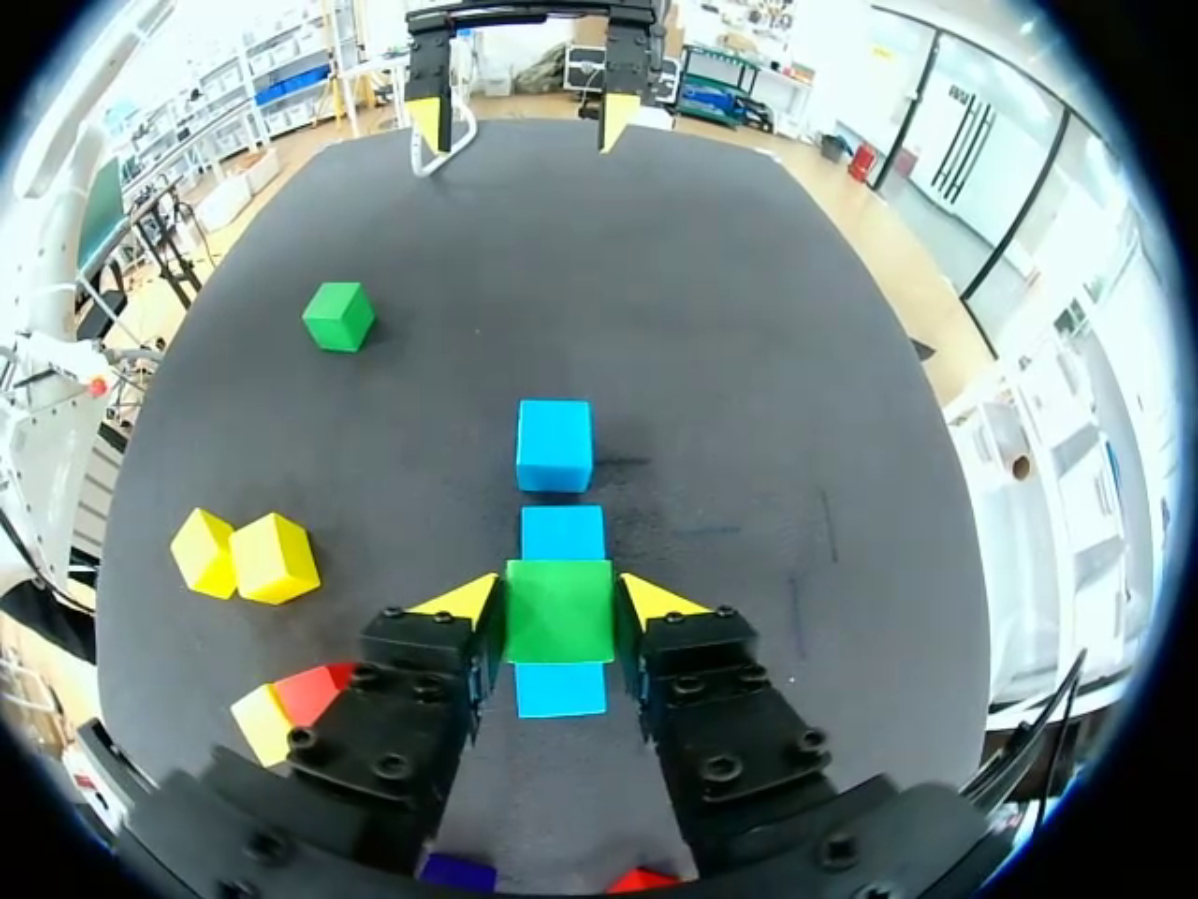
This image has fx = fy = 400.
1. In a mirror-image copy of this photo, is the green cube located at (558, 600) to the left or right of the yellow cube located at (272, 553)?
left
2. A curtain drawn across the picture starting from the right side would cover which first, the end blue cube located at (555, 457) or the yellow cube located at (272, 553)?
the end blue cube
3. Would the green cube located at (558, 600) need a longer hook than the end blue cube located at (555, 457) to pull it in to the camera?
no
